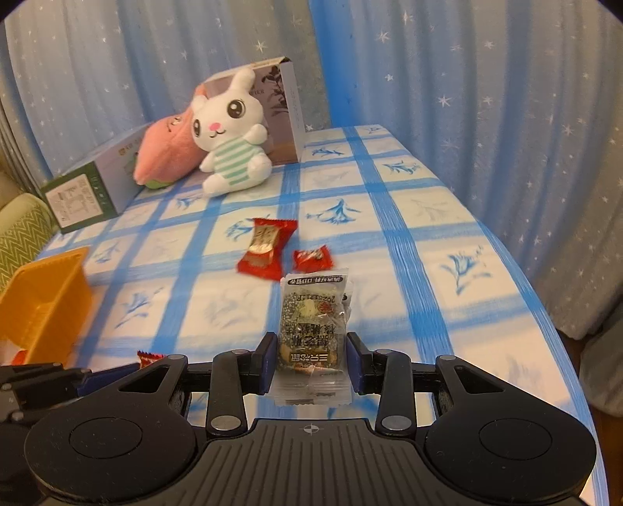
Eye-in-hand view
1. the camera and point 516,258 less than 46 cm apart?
No.
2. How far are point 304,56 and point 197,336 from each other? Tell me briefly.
It comes to 60 cm.
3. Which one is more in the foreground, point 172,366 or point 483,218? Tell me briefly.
Point 172,366 is nearer the lens.
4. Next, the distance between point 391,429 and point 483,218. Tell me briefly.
Looks like 78 cm.
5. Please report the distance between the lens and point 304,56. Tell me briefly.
Depth: 52 cm.
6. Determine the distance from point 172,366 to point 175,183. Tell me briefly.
55 cm
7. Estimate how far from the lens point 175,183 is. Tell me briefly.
It's roughly 53 cm from the lens.
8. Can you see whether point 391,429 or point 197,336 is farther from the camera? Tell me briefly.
Point 197,336 is further.
